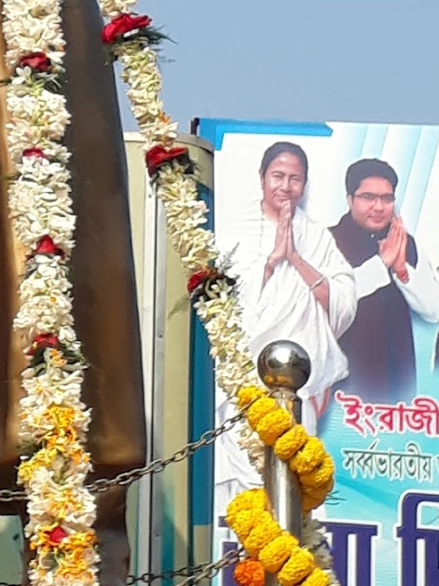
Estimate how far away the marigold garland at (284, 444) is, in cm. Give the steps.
Endpoints: (246, 385), (324, 501)
Real size ≈ 36.5 cm
Size in pixels = √((324 − 246)² + (501 − 385)²) = 140 px
Focal length ≈ 2120 px
Depth = focal length × real size ÷ size in pixels = 2120 × 36.5 ÷ 140 = 552.7 cm
